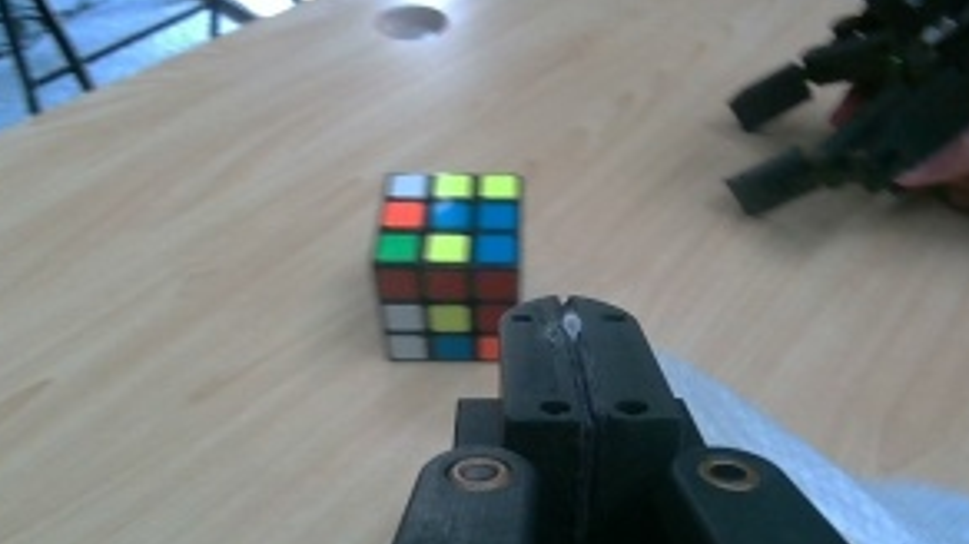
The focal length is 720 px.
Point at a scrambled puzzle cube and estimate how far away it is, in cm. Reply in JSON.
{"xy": [449, 227], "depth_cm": 27.8}
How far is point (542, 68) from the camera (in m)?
0.459
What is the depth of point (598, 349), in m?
0.094
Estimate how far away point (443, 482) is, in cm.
7.2
